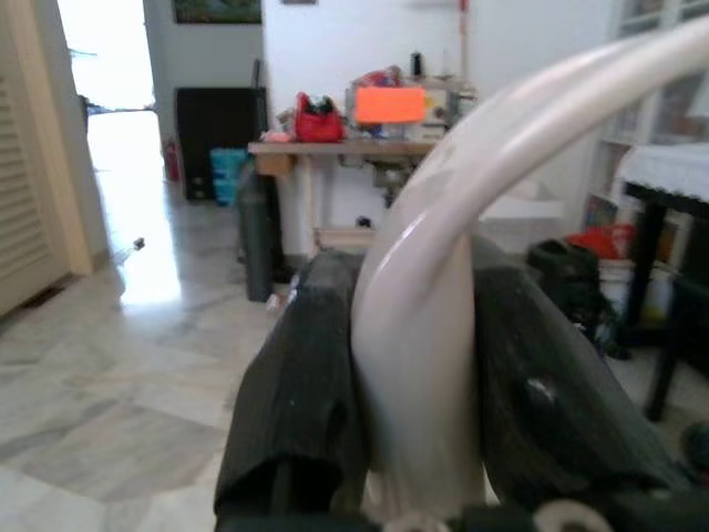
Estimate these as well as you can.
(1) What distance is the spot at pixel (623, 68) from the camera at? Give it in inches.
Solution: around 3.5 inches
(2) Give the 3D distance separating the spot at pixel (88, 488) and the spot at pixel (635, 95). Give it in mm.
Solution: around 1253 millimetres
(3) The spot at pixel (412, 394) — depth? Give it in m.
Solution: around 0.066 metres
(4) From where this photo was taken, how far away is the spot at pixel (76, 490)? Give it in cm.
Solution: around 100.4 centimetres
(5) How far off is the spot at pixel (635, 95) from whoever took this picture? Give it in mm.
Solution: around 93 millimetres
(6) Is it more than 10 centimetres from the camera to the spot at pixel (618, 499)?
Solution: no
